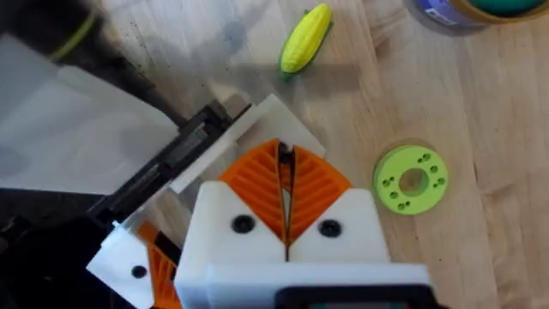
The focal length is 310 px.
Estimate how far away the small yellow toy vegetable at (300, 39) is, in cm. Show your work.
Actual size: about 3.6 cm
Edge pixels: (290, 33), (318, 50)
Size in the image = sqrt((318 - 290)^2 + (50 - 33)^2) = 33 px
Distance = focal length * actual size / size in the image = 310 * 3.6 / 33 = 33.8 cm
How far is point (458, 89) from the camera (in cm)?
38.7
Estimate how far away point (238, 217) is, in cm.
13.9
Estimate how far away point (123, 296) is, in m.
0.218
